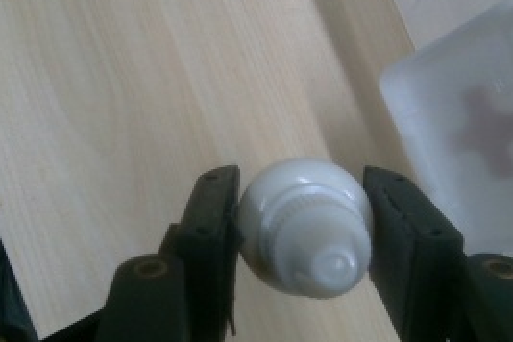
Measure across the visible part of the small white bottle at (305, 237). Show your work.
Actual size ~ 2.9 cm
Edge pixels: (305, 160), (305, 294)
Size in pixels = 294 - 160 = 134 px
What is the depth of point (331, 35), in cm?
19.5
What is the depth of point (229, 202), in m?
0.09
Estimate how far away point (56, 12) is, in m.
0.19
